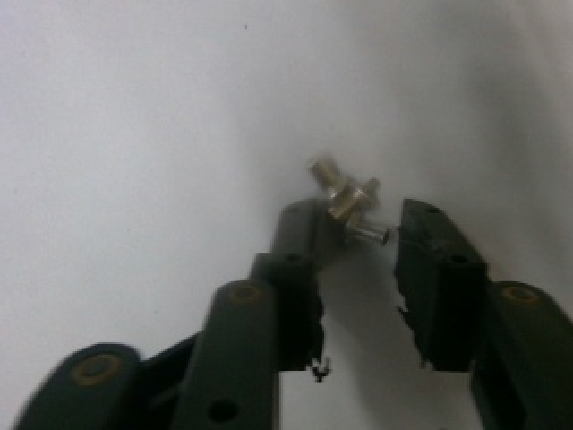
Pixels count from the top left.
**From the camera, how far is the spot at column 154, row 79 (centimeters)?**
roughly 10.8 centimeters

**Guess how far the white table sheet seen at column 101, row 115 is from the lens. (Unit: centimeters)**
roughly 11.1 centimeters

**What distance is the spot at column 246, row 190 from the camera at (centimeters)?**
roughly 11.1 centimeters

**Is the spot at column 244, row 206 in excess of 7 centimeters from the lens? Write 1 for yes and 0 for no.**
1

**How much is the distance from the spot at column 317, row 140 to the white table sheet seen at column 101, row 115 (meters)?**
roughly 0.060 meters

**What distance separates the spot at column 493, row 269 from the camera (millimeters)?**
roughly 108 millimeters

